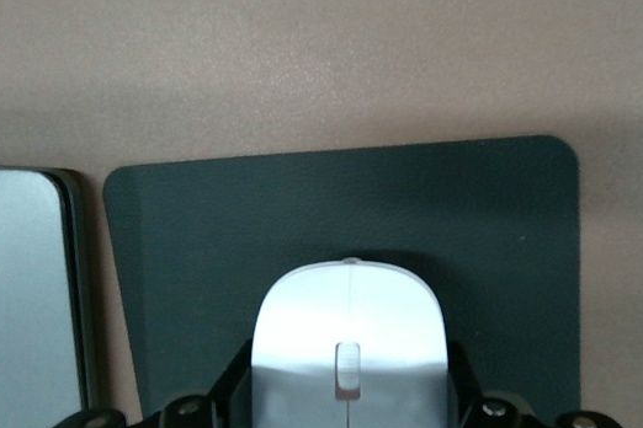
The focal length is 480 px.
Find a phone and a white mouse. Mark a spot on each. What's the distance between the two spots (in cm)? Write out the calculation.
Phone: pixel (38, 313), depth ≈ 16.6 cm
White mouse: pixel (350, 352), depth ≈ 13.1 cm
Offset across the image ≈ 11.2 cm
Depth offset = 16.6 - 13.1 = 3.5 cm
Distance = sqrt(offset across the image^2 + depth offset^2) = sqrt(11.2^2 + 3.5^2) = 11.7 cm
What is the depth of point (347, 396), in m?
0.130
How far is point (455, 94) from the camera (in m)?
0.151
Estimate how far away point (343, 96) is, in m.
0.154
